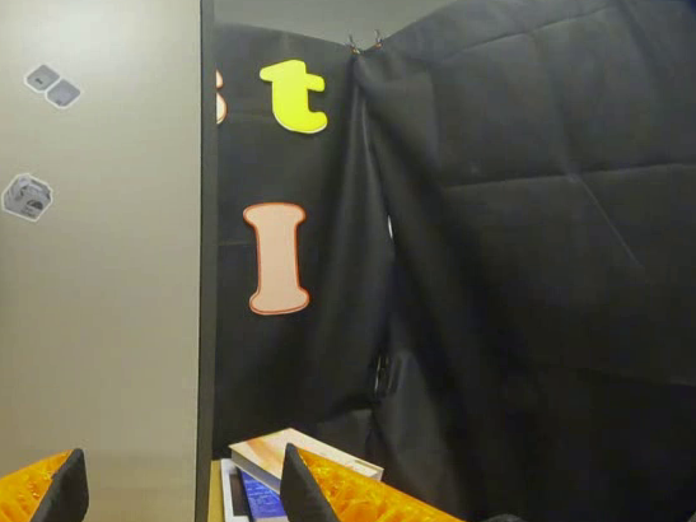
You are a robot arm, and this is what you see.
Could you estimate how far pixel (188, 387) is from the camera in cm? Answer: 32.8
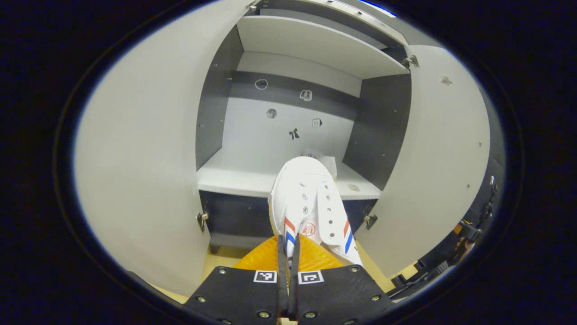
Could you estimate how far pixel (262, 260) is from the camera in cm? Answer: 8.7
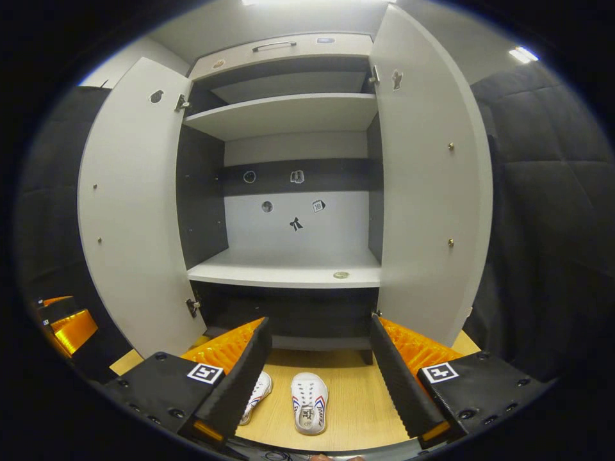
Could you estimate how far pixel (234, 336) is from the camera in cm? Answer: 10.9
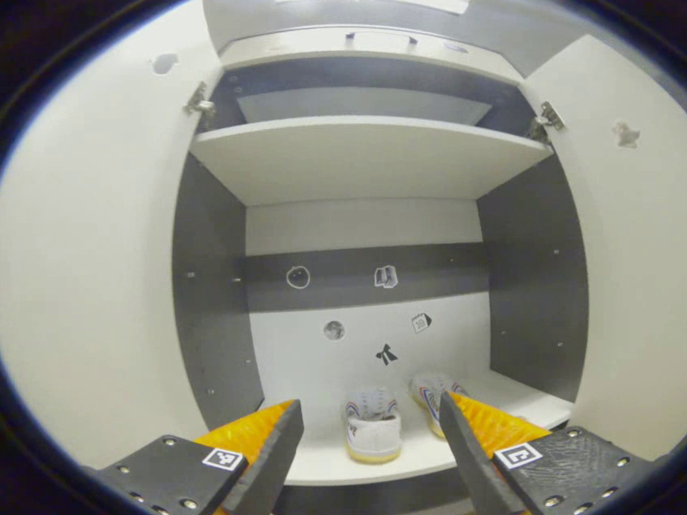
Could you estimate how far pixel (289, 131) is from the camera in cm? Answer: 29.2
